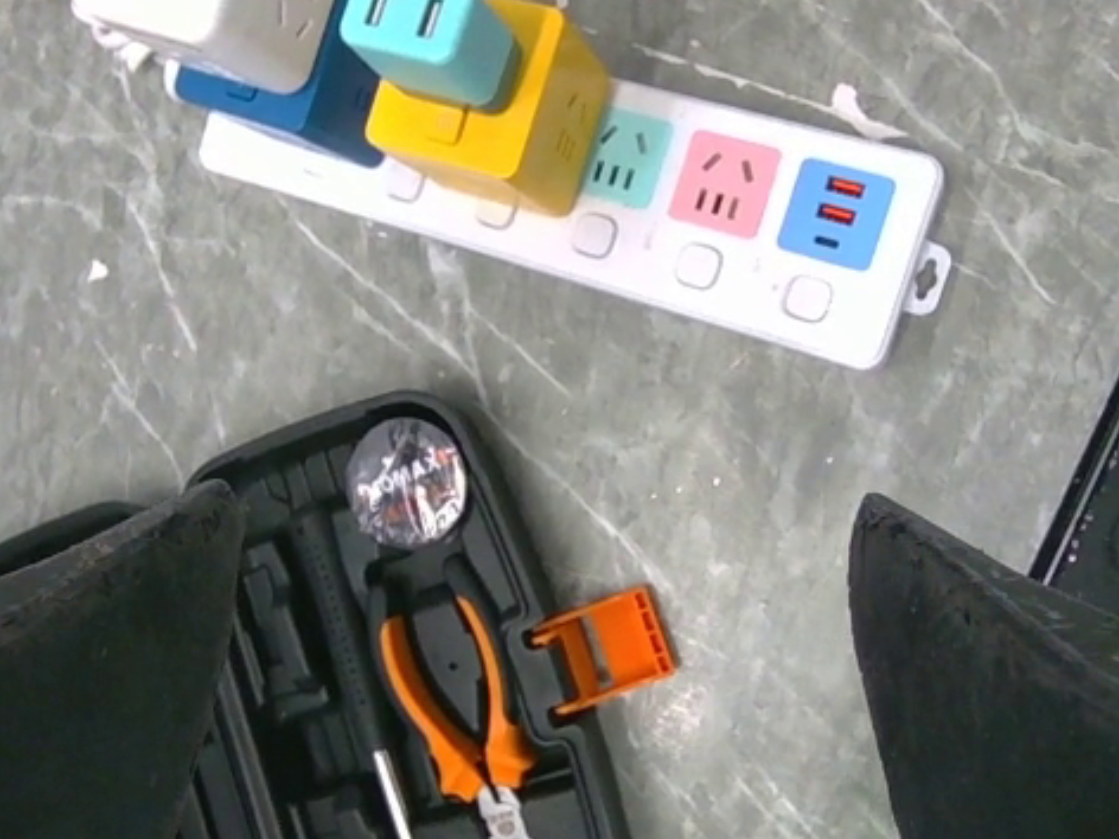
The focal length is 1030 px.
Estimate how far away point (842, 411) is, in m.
0.391
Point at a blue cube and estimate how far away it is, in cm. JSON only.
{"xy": [302, 105], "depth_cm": 36.1}
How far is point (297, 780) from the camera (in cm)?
43.7
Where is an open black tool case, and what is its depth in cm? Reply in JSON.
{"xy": [318, 761], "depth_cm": 44.4}
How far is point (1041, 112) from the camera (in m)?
0.372
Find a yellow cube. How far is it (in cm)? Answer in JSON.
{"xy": [518, 110], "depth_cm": 33.5}
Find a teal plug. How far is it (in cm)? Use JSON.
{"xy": [418, 34], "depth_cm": 29.8}
